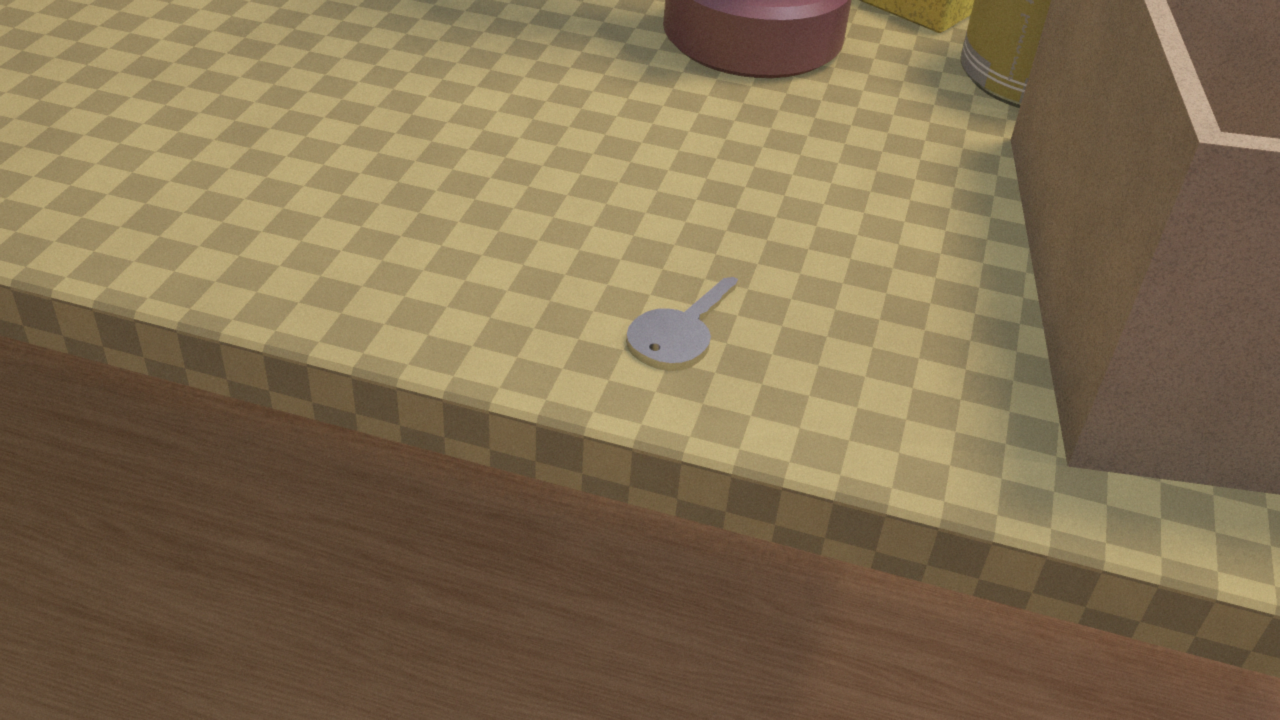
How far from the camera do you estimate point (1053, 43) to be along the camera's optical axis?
1.640 ft

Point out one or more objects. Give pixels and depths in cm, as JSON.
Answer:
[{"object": "key", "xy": [676, 332], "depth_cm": 43.8}]

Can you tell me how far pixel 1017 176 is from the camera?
53.3 centimetres

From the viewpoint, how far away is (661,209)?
1.640 feet

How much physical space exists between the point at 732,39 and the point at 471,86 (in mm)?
118

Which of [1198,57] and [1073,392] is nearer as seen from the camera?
[1073,392]

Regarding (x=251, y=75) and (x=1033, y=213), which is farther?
(x=251, y=75)

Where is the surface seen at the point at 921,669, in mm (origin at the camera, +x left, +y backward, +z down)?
(-287, -1302, 316)

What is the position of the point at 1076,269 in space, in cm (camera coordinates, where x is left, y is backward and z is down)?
(-14.6, -42.6, -3.0)

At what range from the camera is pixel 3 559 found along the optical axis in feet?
4.38

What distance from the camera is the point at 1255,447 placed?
391 mm

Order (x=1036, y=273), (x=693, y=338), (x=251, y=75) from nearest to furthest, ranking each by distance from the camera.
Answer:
(x=693, y=338) → (x=1036, y=273) → (x=251, y=75)

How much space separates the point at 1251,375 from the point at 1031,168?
6.30 inches

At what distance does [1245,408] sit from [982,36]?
25.0 centimetres

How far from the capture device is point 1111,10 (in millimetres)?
424

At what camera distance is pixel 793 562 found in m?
1.40

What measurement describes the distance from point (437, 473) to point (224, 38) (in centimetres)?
92.7

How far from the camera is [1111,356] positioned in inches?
14.81
